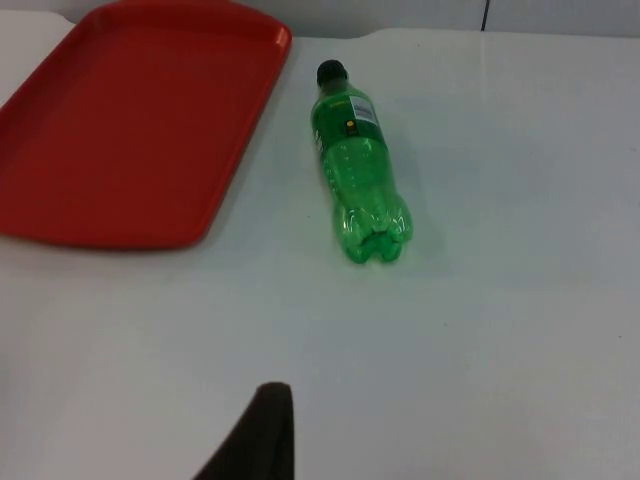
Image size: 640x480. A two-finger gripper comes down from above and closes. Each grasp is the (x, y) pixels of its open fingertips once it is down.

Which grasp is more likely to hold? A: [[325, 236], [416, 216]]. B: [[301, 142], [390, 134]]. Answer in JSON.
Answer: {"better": "B", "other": "off_balance"}

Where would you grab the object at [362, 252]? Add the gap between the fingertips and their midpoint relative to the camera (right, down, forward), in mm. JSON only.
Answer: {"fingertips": [[305, 152], [391, 140]], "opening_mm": 78, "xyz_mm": [27, -99, 543]}

